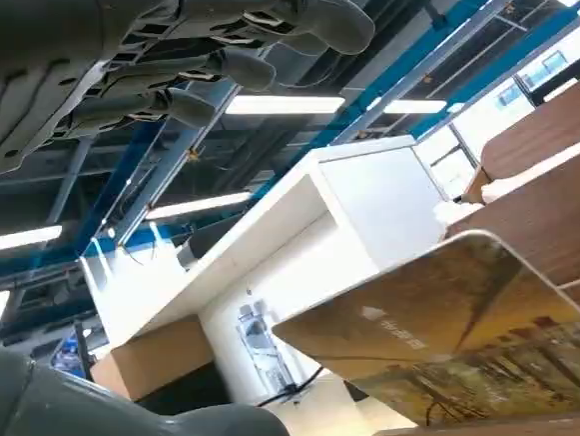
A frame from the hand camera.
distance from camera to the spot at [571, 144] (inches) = 7.5
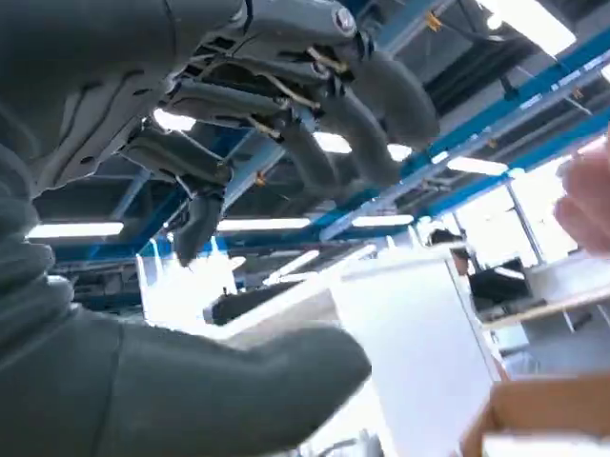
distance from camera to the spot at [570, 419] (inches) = 5.6
